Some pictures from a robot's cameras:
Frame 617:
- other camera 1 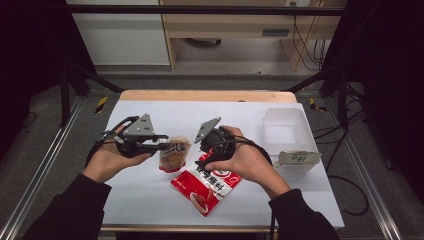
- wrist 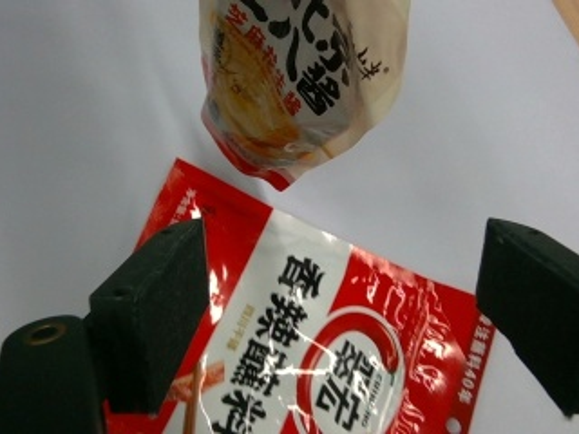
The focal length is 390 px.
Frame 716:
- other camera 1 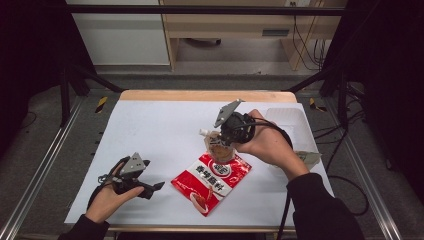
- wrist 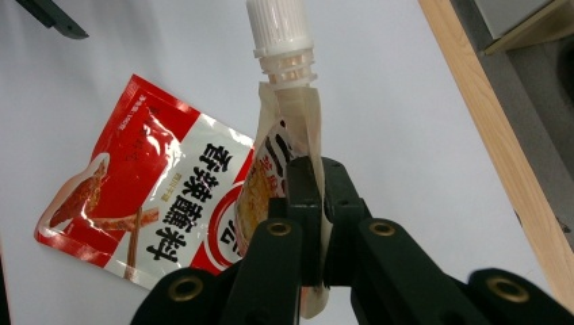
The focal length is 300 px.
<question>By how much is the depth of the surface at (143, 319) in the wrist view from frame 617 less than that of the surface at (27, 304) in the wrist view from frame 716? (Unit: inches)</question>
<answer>5.8 inches.</answer>
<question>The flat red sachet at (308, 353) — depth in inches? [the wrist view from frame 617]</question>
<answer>9.0 inches.</answer>
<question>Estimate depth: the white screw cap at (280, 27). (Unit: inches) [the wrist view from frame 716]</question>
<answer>3.6 inches.</answer>
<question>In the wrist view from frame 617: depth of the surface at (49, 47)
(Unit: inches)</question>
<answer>10.9 inches.</answer>
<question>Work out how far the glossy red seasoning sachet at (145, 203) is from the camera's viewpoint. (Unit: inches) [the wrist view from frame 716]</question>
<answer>9.4 inches.</answer>
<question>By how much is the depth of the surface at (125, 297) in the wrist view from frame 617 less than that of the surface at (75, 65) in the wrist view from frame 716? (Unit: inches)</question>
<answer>7.9 inches.</answer>
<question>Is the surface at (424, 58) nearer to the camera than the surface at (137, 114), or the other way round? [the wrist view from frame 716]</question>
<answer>The surface at (137, 114).</answer>
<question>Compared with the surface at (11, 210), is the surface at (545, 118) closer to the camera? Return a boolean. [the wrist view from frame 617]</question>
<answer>False</answer>
